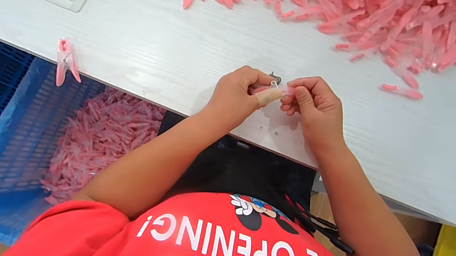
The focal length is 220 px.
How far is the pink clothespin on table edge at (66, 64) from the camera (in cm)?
35.8
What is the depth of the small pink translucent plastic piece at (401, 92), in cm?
39.2
